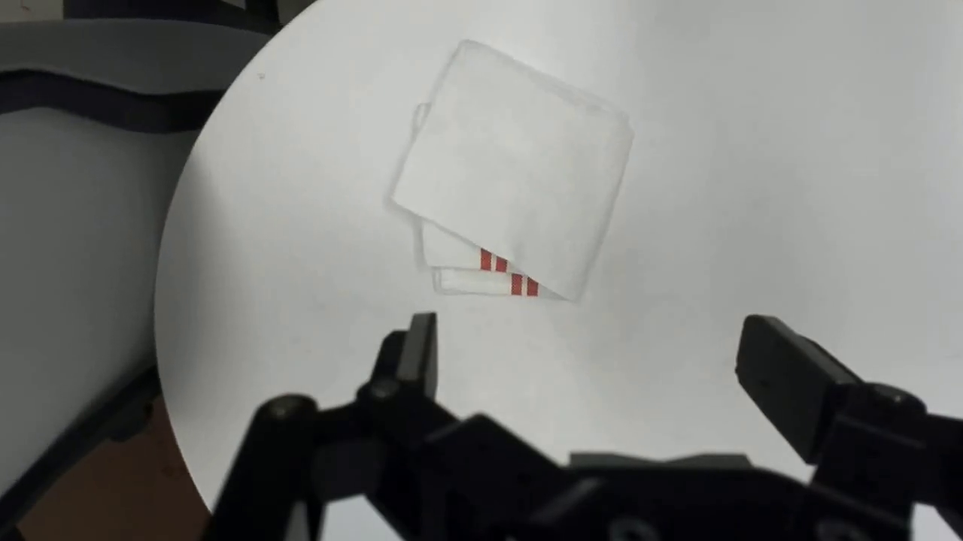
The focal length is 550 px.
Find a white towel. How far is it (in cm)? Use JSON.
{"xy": [513, 167], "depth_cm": 46.8}
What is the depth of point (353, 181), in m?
0.504
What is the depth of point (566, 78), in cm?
43.8
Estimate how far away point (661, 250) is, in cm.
46.3
